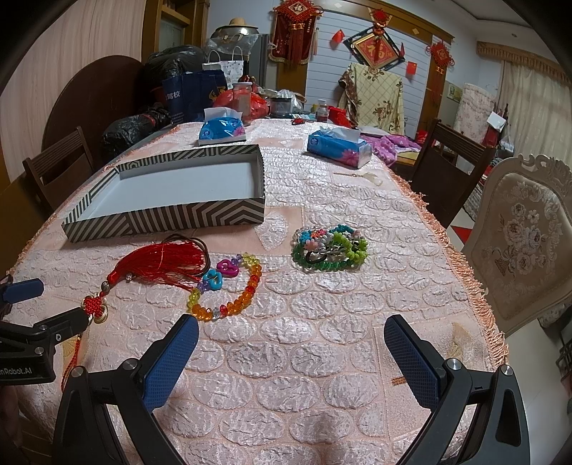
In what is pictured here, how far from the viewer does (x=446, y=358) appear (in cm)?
14.8

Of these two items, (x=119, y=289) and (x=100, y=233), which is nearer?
(x=119, y=289)

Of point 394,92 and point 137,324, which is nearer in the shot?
point 137,324

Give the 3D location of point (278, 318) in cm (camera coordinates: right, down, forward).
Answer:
(-0.8, 5.4, 18.0)

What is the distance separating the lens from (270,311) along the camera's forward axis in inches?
7.28

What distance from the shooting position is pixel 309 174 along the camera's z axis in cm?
39.4

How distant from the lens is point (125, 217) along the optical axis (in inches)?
8.70

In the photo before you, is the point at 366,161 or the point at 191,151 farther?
the point at 366,161

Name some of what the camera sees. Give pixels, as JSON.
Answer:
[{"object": "amber bead bracelet", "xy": [229, 286]}]

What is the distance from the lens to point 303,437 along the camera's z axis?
0.110m

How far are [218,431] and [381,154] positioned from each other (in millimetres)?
2022

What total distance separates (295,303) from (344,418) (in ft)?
0.352

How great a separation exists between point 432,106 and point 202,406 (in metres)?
3.878

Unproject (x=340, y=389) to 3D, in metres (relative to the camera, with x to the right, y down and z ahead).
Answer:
(0.038, 0.099, 0.137)

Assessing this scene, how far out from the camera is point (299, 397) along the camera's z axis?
133mm

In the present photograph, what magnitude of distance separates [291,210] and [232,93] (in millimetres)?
707

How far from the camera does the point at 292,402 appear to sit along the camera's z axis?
130 mm

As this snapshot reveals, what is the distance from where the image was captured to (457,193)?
61.0 centimetres
